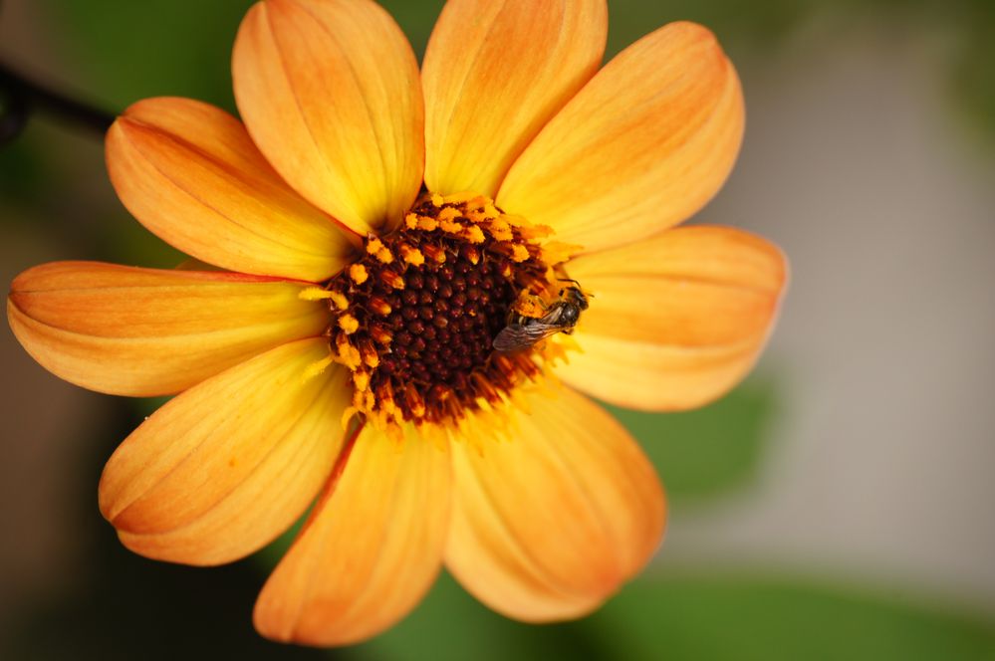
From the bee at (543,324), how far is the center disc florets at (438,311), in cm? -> Close to 1.0cm.
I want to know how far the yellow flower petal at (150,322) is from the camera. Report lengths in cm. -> It's roughly 9.4cm from the lens.
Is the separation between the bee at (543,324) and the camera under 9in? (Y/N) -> Y
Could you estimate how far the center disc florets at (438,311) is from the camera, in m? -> Around 0.106m.
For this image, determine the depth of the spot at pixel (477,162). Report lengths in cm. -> The depth is 10.4cm.
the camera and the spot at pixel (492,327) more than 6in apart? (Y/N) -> N
